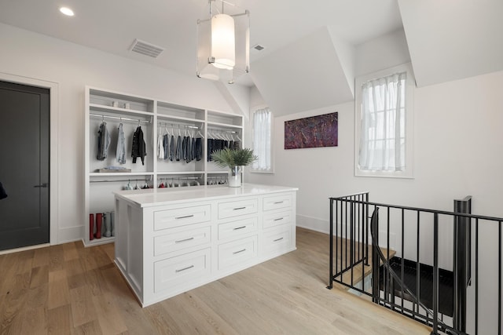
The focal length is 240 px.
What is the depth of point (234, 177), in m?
3.055
